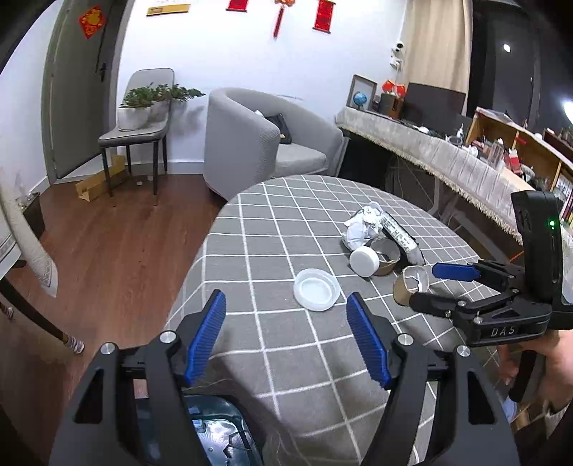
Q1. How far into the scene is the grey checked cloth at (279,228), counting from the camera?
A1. 254 millimetres.

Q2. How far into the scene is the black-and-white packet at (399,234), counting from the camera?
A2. 224 millimetres.

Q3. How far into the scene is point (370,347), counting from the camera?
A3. 78 millimetres.

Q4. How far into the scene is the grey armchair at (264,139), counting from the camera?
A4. 790 millimetres.

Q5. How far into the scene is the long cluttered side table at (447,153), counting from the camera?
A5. 746 millimetres.

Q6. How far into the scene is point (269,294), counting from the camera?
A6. 176 millimetres.

